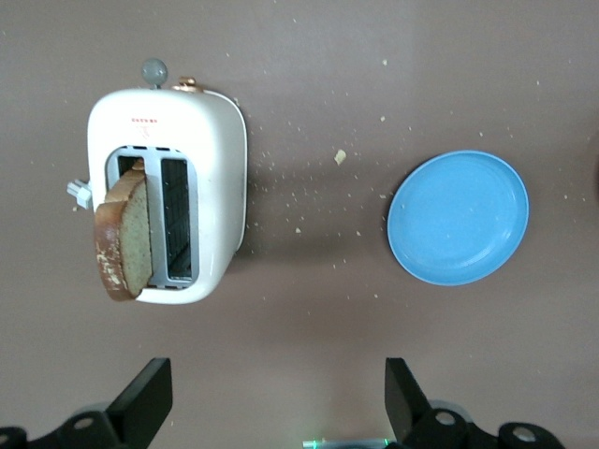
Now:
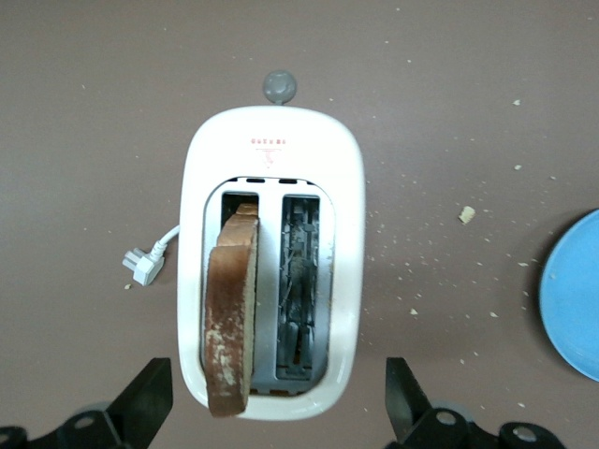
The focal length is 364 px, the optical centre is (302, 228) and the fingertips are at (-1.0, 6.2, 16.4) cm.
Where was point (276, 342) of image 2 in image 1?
[167, 256]
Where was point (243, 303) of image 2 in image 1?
[118, 239]
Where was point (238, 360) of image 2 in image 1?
[119, 271]
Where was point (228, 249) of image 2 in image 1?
[108, 205]
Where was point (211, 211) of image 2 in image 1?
[110, 169]
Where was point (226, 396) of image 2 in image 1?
[117, 290]
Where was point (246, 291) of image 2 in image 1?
[122, 231]
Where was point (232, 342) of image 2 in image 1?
[113, 261]
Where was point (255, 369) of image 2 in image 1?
[154, 273]
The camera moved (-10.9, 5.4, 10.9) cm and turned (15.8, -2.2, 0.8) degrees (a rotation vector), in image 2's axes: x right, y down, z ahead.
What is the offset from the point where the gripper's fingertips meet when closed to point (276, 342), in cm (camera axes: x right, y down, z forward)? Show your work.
Match in image 1: (167, 256)
Lens distortion: small
Corrected for the turn = (167, 256) rotated by (-15.8, 2.2, -0.8) degrees = (176, 363)
Shift in x = 176 - 276 = -100 px
Pixels from centre = 176 - 302 = -126 px
Depth = (focal length * move right - pixels from centre * move ahead) / shift = (364 * (-10.9) - (-126) * 10.9) / (-100) = (-3967.6 - (-1373.4)) / (-100) = -2594.2 / (-100) = 25.9 cm
Right of the camera = (x - centre x) * depth / focal length = (276 - 302) * 25.9 / 364 = -1.8 cm
Down from the camera = (y - centre y) * depth / focal length = (342 - 228) * 25.9 / 364 = 8.1 cm
Offset = (right, down, depth) - fingertips = (-1.8, 8.1, 25.9) - (-1.0, 6.2, 16.4) = (-0.8, 1.9, 9.5) cm
Would the fingertips close on that exact spot? no
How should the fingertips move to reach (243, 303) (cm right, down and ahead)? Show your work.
Match in image 1: (118, 239)
Lens distortion: small
Corrected for the turn = (118, 239) rotated by (-15.8, 2.2, -0.8) degrees = (128, 344)
Shift in x = 128 - 243 = -115 px
Pixels from centre = 128 - 302 = -174 px
Depth = (focal length * move right - pixels from centre * move ahead) / shift = (364 * (-10.9) - (-174) * 10.9) / (-115) = (-3967.6 - (-1896.6)) / (-115) = -2071 / (-115) = 18.0 cm
Right of the camera = (x - centre x) * depth / focal length = (243 - 302) * 18.0 / 364 = -2.9 cm
Down from the camera = (y - centre y) * depth / focal length = (303 - 228) * 18.0 / 364 = 3.7 cm
Offset = (right, down, depth) - fingertips = (-2.9, 3.7, 18.0) - (-1.0, 6.2, 16.4) = (-1.9, -2.5, 1.6) cm
Would the fingertips close on that exact spot? no
